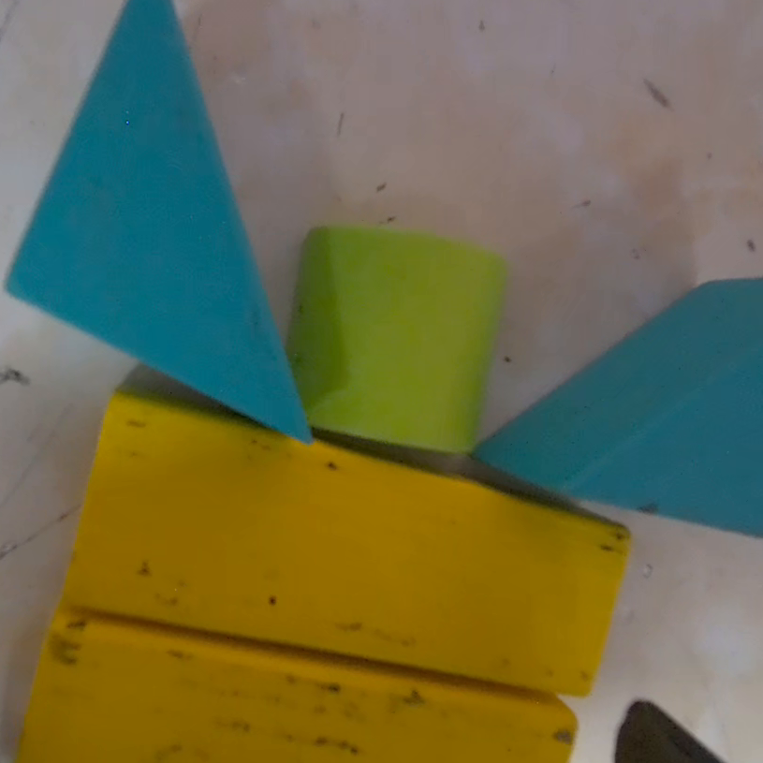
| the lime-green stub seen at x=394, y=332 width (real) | 3.2 centimetres |
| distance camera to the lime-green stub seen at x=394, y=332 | 9.5 centimetres |
